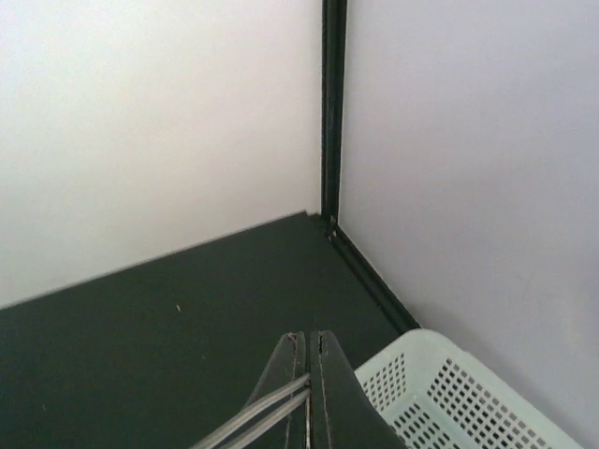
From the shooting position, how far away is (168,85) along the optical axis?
0.55 meters

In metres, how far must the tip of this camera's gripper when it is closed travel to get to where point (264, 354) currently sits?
0.50

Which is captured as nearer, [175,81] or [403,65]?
[403,65]

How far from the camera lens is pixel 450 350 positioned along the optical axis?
446mm

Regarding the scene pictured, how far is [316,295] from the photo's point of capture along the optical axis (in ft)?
2.12

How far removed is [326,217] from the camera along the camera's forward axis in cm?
83.5

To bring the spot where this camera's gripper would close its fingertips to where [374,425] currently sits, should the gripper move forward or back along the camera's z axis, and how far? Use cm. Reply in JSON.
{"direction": "back", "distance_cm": 4.2}

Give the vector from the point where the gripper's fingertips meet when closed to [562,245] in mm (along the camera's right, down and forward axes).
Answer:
(255, -14, 254)

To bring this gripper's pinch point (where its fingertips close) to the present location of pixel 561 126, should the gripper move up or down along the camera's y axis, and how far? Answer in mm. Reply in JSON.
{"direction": "up", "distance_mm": 120}

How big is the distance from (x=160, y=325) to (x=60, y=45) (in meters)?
0.43

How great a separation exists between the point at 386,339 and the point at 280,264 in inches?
9.41

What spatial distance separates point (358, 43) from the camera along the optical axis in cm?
56.0

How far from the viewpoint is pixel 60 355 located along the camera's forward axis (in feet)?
1.91

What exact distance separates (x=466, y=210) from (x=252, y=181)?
405 mm

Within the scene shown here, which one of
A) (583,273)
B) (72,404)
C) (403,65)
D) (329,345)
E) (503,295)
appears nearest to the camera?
(329,345)

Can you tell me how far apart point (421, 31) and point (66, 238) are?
63.5 centimetres

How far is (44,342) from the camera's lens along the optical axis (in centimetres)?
60.0

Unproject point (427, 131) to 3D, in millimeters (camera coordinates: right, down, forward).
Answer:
(172, -124, 478)

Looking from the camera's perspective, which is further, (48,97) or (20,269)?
(20,269)

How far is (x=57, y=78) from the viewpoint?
0.48 m

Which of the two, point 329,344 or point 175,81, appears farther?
point 175,81

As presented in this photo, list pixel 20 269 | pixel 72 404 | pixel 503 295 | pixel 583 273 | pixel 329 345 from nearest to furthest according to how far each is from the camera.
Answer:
pixel 329 345 < pixel 583 273 < pixel 503 295 < pixel 72 404 < pixel 20 269

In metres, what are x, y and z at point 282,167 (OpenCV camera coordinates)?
(-0.027, -0.115, 0.729)

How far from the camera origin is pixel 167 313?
24.89 inches

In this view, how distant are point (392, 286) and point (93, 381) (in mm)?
526

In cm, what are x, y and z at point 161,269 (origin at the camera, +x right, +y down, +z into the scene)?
(-26.0, 8.6, 70.8)

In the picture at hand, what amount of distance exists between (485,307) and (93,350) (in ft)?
1.94
